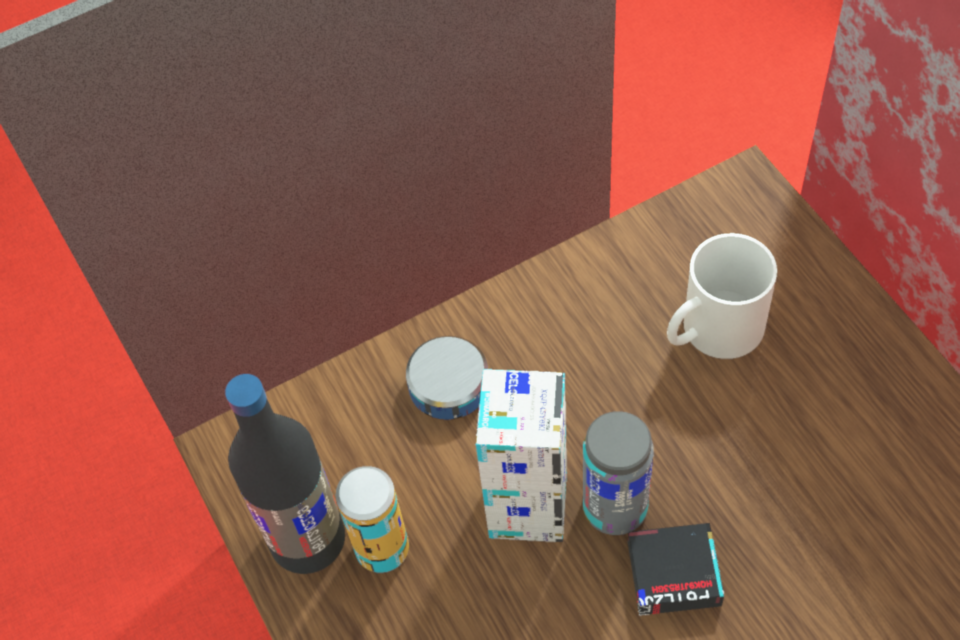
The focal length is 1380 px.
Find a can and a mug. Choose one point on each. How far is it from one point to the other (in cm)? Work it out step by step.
Can: pixel (446, 377), depth ~ 140.6 cm
Mug: pixel (731, 281), depth ~ 146.0 cm
Difference across the image ~ 31.7 cm
Depth difference = 146.0 - 140.6 = 5.4 cm
Straight-line distance = sqrt(difference across the image**2 + depth difference**2) = sqrt(31.7**2 + 5.4**2) = 32.2 cm
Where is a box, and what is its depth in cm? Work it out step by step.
Pixel: (523, 454)
Edges: (477, 455), (565, 455)
Size in pixels = 565 - 477 = 88 px
True size ~ 7.7 cm
Depth = focal length * true size / size in pixels = 1380 * 7.7 / 88 = 120.8 cm
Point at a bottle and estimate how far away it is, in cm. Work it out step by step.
Pixel: (283, 481)
Edges: (241, 491), (317, 453)
Size in pixels = sqrt((317 - 241)**2 + (491 - 453)**2) = 85 px
True size ~ 7.3 cm
Depth = focal length * true size / size in pixels = 1380 * 7.3 / 85 = 118.5 cm
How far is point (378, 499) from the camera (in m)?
1.230
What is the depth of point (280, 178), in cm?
170.4
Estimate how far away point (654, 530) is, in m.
1.312
